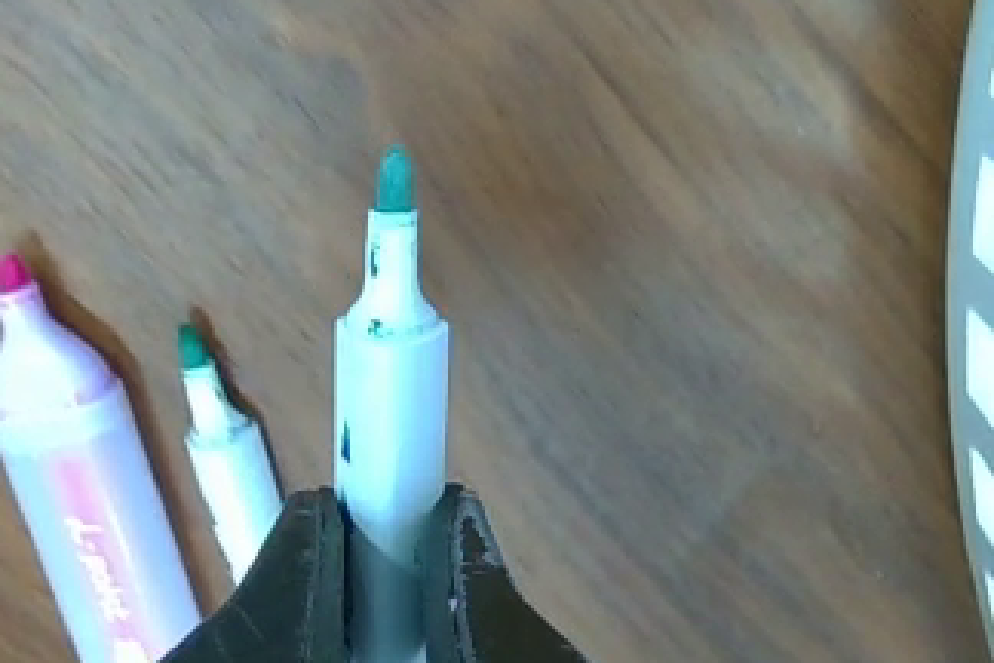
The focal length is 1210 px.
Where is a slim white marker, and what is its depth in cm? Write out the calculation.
Location: (228, 446)
Edge pixels: (190, 461), (263, 437)
Size in pixels = √((263 − 190)² + (461 − 437)²) = 77 px
Physical size ≈ 1.3 cm
Depth = focal length × physical size / size in pixels = 1210 × 1.3 / 77 = 20.4 cm
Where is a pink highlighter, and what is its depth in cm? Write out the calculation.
Location: (56, 400)
Edge pixels: (17, 494), (143, 446)
Size in pixels = √((143 − 17)² + (494 − 446)²) = 135 px
Physical size ≈ 2.3 cm
Depth = focal length × physical size / size in pixels = 1210 × 2.3 / 135 = 20.6 cm
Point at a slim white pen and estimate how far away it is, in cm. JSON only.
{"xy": [391, 339], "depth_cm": 12.8}
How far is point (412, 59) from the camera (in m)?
0.187
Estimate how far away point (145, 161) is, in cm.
19.5
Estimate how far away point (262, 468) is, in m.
0.209
